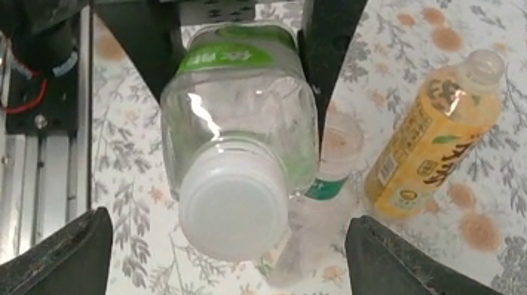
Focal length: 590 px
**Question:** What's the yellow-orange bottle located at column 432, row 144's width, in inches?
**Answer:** 2.3

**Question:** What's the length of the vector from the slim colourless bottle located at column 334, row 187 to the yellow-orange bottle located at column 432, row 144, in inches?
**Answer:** 4.1

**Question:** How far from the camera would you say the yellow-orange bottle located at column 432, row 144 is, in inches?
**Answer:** 18.0

